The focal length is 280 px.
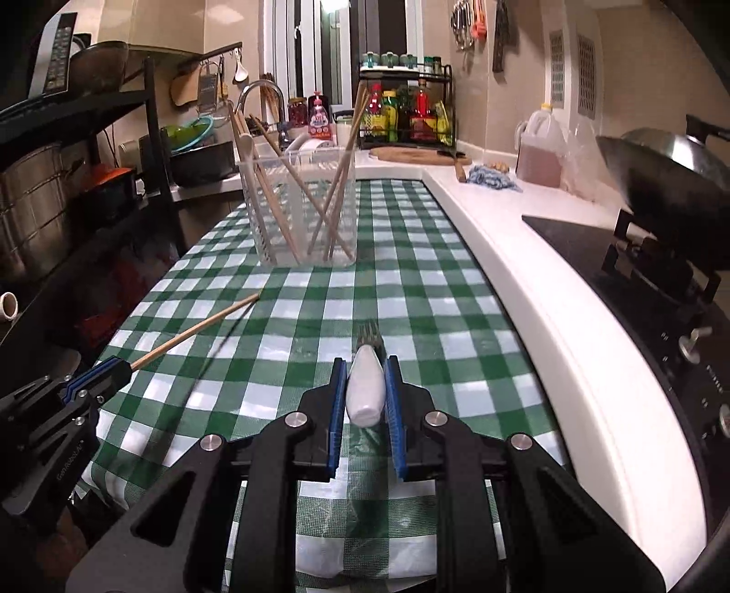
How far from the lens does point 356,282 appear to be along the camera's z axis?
1.110ft

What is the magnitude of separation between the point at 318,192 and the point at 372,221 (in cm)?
19.1

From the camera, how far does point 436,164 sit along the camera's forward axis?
724 millimetres

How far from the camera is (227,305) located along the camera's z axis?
30.6 centimetres

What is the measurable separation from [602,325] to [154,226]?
44.42 inches

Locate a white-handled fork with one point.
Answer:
(363, 388)

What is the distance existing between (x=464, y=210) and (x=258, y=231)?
0.301 metres

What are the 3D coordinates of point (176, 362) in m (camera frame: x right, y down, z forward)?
(-0.191, 0.065, 0.233)

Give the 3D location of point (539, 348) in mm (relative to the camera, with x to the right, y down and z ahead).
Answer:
(144, 41, 197)

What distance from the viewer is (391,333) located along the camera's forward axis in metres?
0.265

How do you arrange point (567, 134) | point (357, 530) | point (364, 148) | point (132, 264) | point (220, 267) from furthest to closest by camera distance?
point (364, 148)
point (132, 264)
point (567, 134)
point (220, 267)
point (357, 530)

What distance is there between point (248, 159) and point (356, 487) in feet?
1.205

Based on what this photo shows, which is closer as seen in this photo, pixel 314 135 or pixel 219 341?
pixel 219 341

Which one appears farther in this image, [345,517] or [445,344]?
[445,344]

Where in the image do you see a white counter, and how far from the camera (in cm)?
[524, 273], 24.8 cm

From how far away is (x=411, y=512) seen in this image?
0.134m

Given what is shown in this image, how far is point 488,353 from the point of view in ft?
0.779

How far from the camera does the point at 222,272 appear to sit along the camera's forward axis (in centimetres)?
37.2

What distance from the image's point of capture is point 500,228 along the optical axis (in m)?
0.341
